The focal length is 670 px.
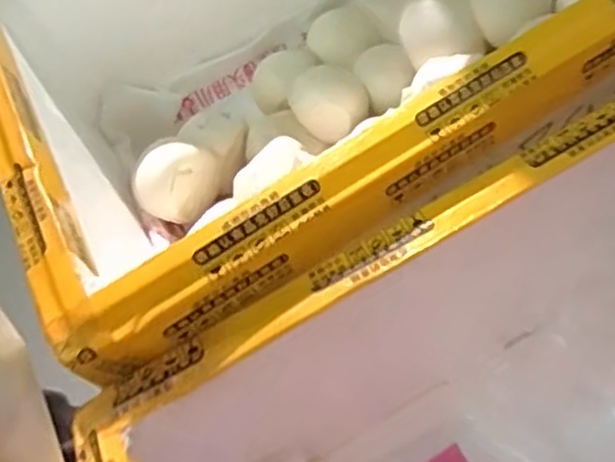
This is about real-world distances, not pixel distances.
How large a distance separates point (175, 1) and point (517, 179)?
520 millimetres

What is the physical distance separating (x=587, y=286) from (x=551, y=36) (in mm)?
225

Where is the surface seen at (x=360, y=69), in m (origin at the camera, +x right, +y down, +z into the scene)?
(0.063, -0.184, 0.745)

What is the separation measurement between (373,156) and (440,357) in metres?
0.240

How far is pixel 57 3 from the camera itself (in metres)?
0.690

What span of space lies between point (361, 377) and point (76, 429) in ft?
0.789

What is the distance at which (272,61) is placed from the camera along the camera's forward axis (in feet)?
2.527

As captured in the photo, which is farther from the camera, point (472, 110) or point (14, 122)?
point (14, 122)

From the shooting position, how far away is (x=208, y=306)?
1.329ft

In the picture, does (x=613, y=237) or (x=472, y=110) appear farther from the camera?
(x=613, y=237)

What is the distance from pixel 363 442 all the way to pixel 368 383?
48mm

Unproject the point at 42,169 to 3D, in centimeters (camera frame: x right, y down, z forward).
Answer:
(-17.3, -4.3, 47.1)

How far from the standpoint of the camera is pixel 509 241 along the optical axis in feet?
1.801

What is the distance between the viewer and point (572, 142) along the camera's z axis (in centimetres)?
40.0

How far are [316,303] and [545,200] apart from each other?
0.244m

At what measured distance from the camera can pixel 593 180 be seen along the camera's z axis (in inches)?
20.31

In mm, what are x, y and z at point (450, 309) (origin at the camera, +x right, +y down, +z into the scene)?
(124, 66, 566)

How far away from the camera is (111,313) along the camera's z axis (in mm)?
392

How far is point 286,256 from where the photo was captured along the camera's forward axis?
1.337 feet

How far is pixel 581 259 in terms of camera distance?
0.530 meters

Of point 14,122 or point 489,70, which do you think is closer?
point 489,70
